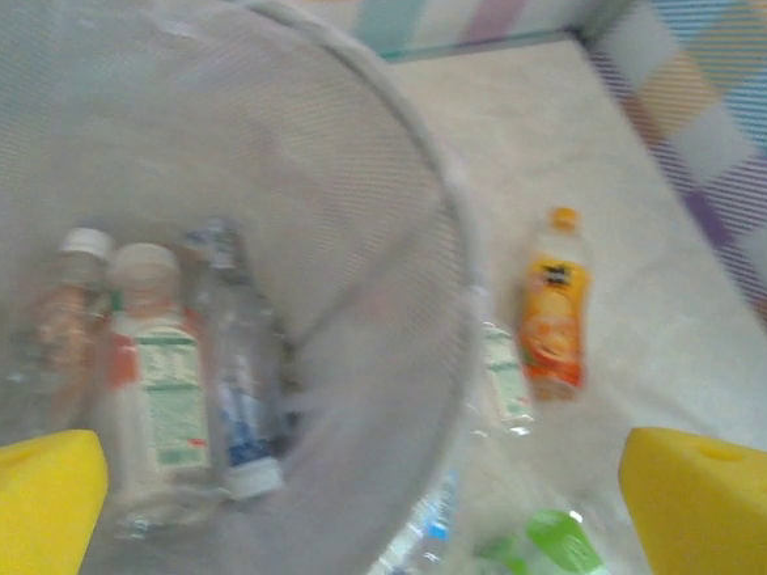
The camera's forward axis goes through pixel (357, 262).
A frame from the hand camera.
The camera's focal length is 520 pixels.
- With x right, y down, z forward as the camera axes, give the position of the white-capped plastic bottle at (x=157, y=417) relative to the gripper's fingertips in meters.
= (-0.096, 0.038, 0.150)
